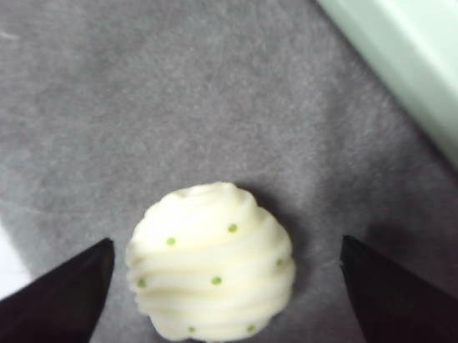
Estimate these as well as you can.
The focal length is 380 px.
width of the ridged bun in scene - 5.3cm
